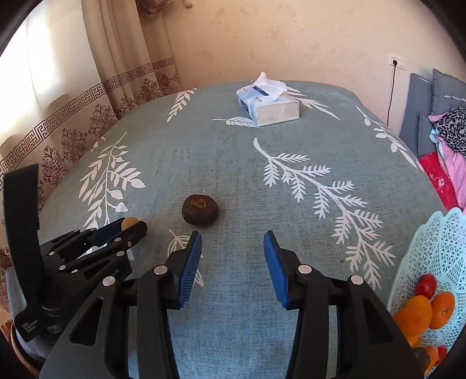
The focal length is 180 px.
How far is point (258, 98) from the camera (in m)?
0.303
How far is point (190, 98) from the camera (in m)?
0.460
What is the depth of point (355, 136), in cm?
26.1
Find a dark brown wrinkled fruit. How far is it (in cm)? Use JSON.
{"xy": [199, 211], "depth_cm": 18.8}
